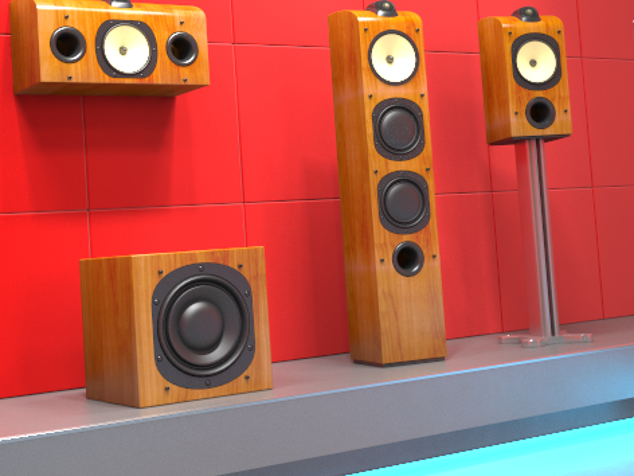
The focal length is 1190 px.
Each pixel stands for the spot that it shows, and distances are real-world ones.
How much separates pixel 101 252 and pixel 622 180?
2138mm

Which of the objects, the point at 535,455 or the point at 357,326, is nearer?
the point at 535,455

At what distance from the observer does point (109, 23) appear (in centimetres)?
326

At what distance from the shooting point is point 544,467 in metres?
3.06

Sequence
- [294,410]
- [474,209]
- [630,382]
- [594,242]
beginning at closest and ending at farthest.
[294,410]
[630,382]
[474,209]
[594,242]

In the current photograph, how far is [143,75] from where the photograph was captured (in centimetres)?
331

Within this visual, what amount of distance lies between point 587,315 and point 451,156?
0.84m

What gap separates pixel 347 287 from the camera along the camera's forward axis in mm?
3549

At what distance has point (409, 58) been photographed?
3416mm

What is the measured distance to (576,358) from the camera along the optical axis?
335 centimetres

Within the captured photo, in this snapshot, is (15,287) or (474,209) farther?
(474,209)

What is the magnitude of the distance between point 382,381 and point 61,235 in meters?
1.04

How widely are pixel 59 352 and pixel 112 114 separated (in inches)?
27.4

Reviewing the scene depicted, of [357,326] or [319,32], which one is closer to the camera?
[357,326]

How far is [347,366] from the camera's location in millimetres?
3473

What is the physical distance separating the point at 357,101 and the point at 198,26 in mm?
506

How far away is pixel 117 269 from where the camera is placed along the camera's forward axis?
2.94 meters

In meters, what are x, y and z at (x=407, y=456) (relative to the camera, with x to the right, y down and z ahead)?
(0.25, 0.59, 3.28)

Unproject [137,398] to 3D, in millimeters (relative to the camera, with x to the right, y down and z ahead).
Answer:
(-420, 375, 2863)

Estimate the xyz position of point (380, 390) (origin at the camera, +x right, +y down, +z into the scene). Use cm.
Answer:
(16, 38, 300)

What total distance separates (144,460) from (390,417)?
657 mm

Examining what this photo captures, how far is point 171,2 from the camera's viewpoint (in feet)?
11.8

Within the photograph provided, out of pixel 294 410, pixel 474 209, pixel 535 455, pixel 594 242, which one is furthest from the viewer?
pixel 594 242
